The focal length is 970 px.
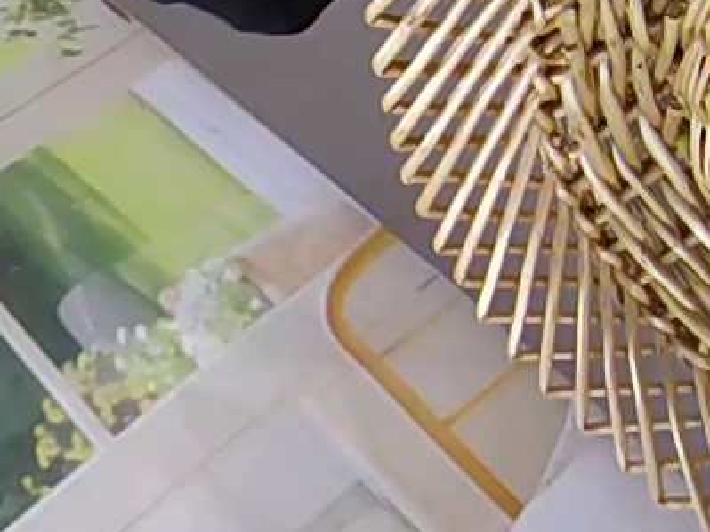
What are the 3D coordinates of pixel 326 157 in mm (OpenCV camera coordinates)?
(-21, -65, 624)

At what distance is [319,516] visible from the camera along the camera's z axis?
21.17 inches

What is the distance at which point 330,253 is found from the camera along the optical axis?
2.029 ft

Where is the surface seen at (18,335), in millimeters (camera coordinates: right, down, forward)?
(-210, 42, 587)

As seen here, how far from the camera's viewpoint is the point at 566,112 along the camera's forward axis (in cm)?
30.6

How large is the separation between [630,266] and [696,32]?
0.080m

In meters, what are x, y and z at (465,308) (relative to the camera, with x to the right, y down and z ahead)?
(0.058, 0.026, 0.601)

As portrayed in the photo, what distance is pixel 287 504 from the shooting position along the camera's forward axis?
54.0cm

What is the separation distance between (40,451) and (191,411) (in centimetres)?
9.3

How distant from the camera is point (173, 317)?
59.4 cm

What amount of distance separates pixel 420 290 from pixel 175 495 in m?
0.188

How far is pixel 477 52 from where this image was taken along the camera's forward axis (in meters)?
0.281

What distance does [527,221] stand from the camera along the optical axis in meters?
0.326

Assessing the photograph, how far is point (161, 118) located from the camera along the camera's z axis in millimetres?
691

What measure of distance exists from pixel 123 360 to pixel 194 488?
92 mm

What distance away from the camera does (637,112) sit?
308 millimetres
